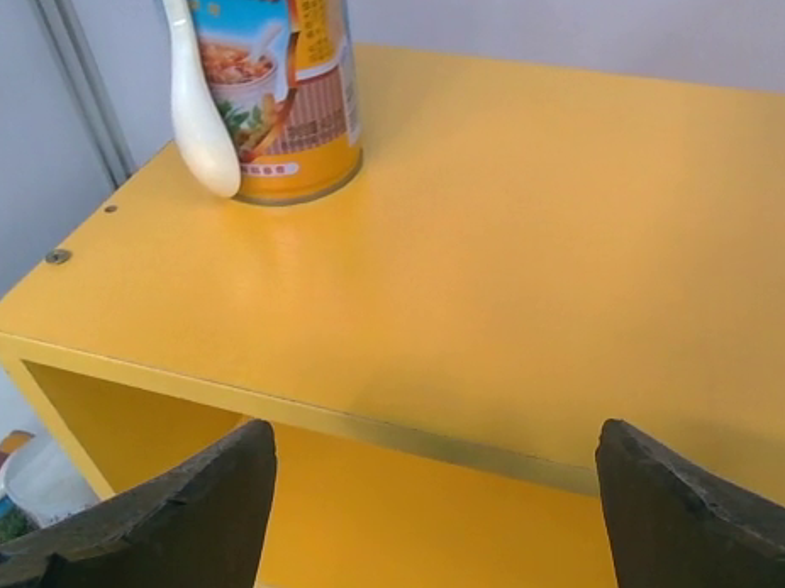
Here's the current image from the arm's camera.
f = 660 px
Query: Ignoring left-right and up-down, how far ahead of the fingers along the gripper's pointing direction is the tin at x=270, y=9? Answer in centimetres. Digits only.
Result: 13.3
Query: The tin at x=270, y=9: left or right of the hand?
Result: left
